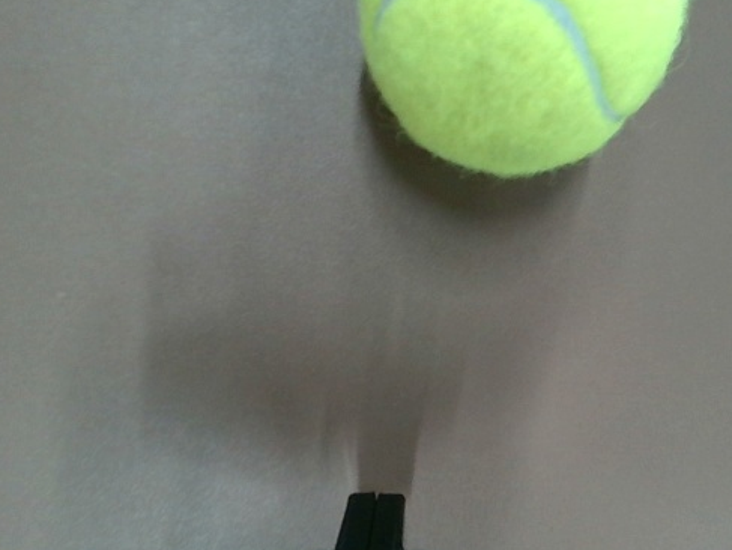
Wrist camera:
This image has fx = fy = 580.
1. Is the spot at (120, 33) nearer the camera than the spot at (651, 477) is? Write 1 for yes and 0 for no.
1
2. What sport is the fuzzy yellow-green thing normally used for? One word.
Tennis
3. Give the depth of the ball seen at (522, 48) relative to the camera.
Maybe 10.8 centimeters.
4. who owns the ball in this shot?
Can't tell who owns it from the photo.
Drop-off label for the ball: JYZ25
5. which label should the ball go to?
Label JYZ25
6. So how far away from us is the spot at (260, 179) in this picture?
The spot at (260, 179) sits about 14.7 centimeters away.
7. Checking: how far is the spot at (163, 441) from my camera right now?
Its depth is about 15.0 centimeters.
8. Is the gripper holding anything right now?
No, nothing is in it.
